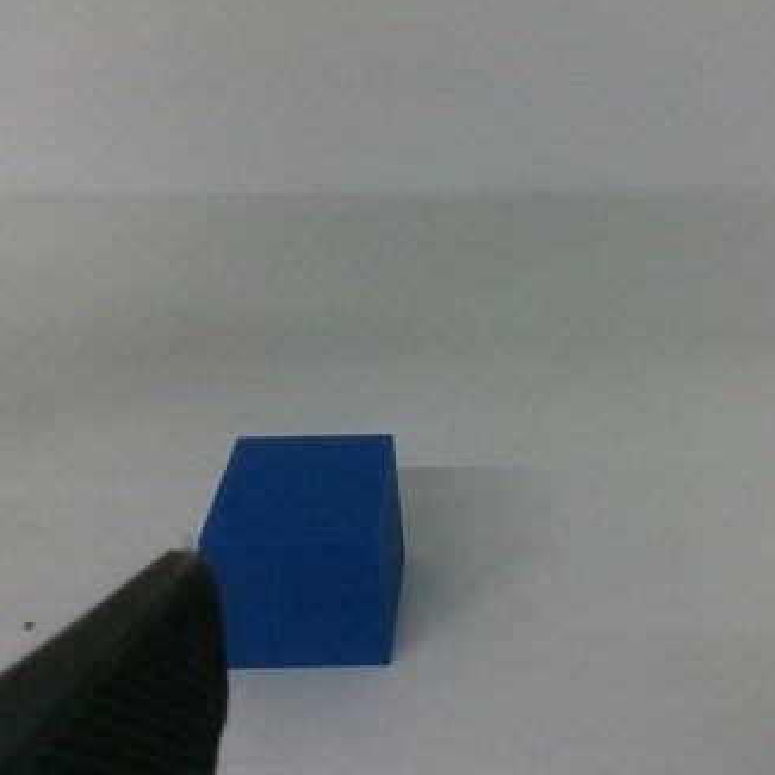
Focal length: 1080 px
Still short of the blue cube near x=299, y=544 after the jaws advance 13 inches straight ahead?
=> no
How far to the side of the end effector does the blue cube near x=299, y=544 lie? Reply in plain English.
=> Lining my fingers up with the blue cube near x=299, y=544 takes a sideways move of 2.3 inches left.
